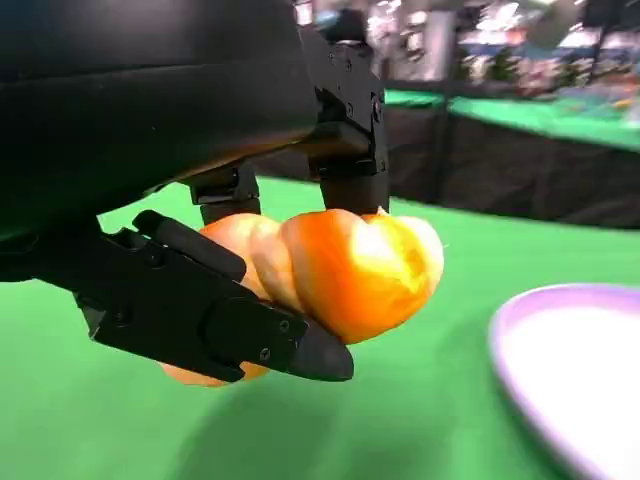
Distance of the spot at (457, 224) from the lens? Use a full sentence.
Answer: The estimated depth of the spot at (457, 224) from the camera is 18.2 inches.
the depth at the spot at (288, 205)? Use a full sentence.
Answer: Measured from the camera, the spot at (288, 205) is 20.3 inches away.
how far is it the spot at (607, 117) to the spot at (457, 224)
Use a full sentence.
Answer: As the crow flies, the spot at (607, 117) to the spot at (457, 224) is 26.9 inches.
